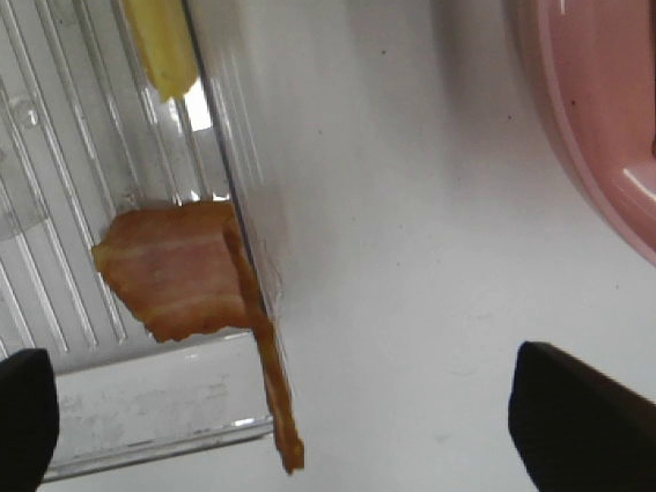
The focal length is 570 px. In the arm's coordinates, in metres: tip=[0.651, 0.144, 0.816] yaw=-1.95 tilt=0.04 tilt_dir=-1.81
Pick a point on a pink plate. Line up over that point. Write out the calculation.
Pink plate: pixel (588, 44)
Spot straight below the gripper: (269, 240)
Offset right in the picture: about 0.096 m
Offset up in the picture: about 0.067 m
Picture right, in the arm's axes = (cos(yaw), sin(yaw)) = (cos(-1.95), sin(-1.95)) = (-0.370, -0.929)
Picture up, in the arm's axes = (-sin(yaw), cos(yaw)) = (0.929, -0.370)
Move = offset right * picture right + offset up * picture up = 0.096 * (-0.370, -0.929) + 0.067 * (0.929, -0.370) = (0.027, -0.114) m
Target = tip + move = (0.651, 0.144) + (0.027, -0.114) = (0.678, 0.030) m
Length of the move = sqrt(0.027^2 + (-0.114)^2) = 0.117 m
Lined up before moving (within 0.02 m)? 0.117 >= 0.02, so no
